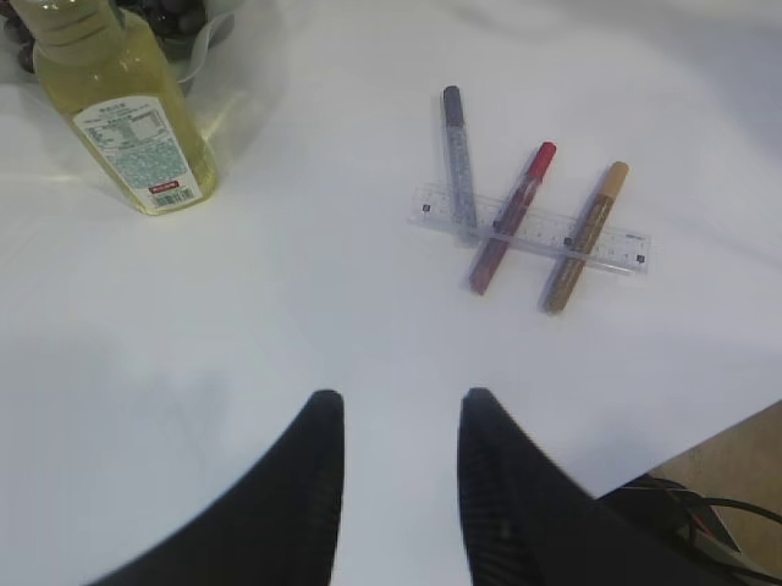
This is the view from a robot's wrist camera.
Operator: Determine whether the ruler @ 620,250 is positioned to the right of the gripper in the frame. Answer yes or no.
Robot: yes
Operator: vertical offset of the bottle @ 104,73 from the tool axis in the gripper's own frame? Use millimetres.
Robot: up by 57 mm
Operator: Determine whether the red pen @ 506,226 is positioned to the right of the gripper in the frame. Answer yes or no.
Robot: yes
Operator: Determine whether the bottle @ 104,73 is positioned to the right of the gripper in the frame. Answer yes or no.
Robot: no
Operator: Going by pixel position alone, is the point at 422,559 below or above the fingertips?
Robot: below
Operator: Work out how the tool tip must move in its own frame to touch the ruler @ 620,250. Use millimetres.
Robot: right by 154 mm, down by 64 mm, forward by 298 mm
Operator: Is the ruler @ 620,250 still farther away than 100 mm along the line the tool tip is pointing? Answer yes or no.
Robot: yes
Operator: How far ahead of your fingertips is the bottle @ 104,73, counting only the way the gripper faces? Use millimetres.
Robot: 211 mm
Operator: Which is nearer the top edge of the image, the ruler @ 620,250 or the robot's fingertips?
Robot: the ruler @ 620,250
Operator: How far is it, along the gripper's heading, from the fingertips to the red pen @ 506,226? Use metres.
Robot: 0.307 m
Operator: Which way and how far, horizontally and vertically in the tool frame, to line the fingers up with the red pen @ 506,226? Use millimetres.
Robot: right by 76 mm, down by 49 mm
